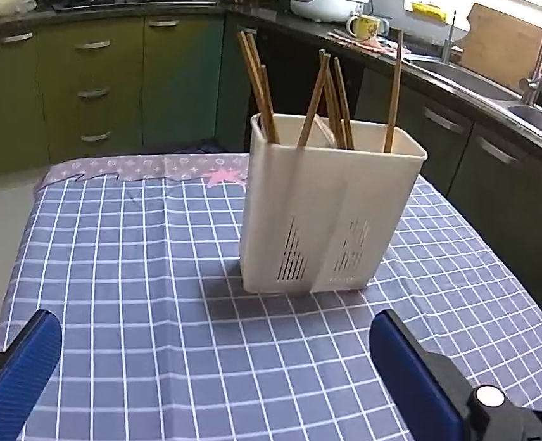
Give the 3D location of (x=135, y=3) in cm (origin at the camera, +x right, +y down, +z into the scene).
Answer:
(-56.4, -95.4, 144.0)

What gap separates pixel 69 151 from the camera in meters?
1.619

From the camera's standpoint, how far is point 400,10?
1491 millimetres

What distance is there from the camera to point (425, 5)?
1.373 meters

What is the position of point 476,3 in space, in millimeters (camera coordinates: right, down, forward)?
(845, -826, 1206)

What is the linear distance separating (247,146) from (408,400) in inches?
70.10

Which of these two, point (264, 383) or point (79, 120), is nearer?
point (264, 383)

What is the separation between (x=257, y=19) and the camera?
4.803ft

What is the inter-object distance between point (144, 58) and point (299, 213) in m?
1.549

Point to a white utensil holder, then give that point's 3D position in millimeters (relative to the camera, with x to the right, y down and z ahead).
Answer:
[328, 211], at (47, -7, 316)

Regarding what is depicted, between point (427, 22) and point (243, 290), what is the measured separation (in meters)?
1.547

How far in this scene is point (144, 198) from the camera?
1.511 feet

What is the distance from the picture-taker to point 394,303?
386mm

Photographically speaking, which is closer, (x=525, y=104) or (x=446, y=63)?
(x=525, y=104)

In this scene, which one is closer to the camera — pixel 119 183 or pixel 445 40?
pixel 119 183

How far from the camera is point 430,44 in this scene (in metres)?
1.361

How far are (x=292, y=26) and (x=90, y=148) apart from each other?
107.3 centimetres

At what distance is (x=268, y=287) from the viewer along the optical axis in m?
0.365
